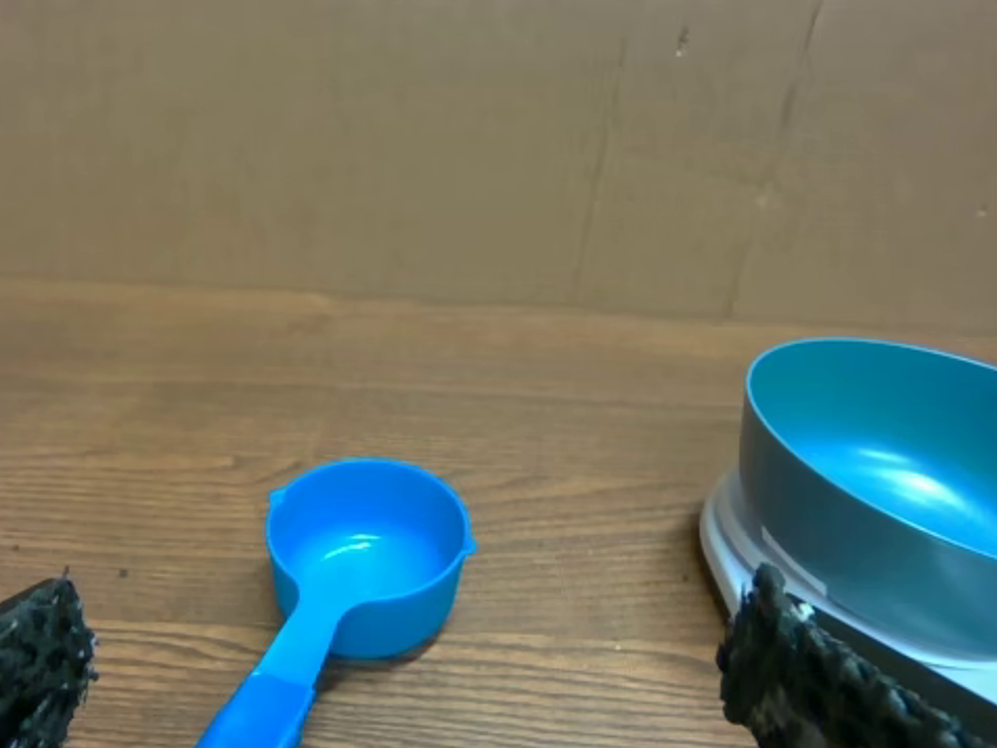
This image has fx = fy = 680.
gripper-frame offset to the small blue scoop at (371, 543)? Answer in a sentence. You'd move 2.5 cm left, 14.7 cm down and 19.3 cm forward.
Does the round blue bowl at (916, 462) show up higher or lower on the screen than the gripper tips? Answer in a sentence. In the camera image, the round blue bowl at (916, 462) appears higher than the gripper tips.
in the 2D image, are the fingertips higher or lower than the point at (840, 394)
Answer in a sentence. The fingertips are lower in the 2D image.
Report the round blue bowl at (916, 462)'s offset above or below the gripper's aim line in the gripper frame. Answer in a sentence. The up/down offset of the round blue bowl at (916, 462) from the tool axis, in the gripper's frame, is 12.1 cm down.
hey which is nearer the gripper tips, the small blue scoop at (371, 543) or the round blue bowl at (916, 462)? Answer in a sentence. My pick is the small blue scoop.
